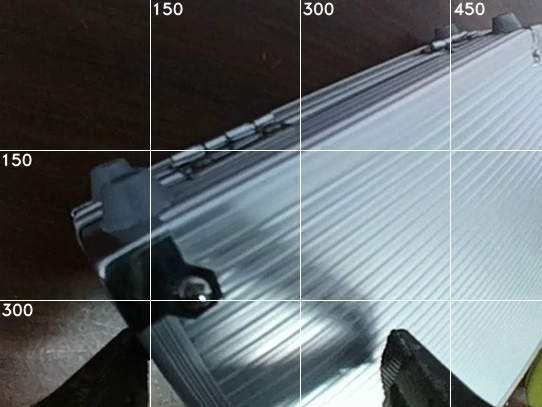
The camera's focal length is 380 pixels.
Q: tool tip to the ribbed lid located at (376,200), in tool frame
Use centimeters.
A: right 2.6, up 4.0, forward 1.3
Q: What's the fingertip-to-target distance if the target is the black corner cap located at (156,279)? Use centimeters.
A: 4.9
